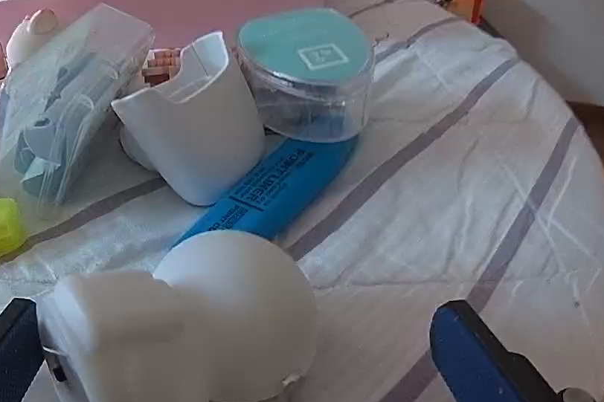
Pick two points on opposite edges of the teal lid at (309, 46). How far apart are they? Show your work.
True span ≈ 5.3 cm
Endpoints: (238, 46), (371, 46)
Apparent span = 371 - 238 = 133 px
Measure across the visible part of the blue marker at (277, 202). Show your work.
True span ≈ 2.6 cm
Endpoints: (248, 171), (294, 221)
Apparent span = √((294 - 248)² + (221 - 171)²) = 68 px
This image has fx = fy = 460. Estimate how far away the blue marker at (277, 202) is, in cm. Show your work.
Distance = focal length · true span / apparent span = 460 · 2.6 / 68 = 17.6 cm
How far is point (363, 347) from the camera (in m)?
0.125
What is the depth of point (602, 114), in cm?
151.3
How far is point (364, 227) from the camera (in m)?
0.164
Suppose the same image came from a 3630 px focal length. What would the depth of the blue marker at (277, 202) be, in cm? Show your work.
Distance = focal length · true span / apparent span = 3630 · 2.6 / 68 = 138.8 cm
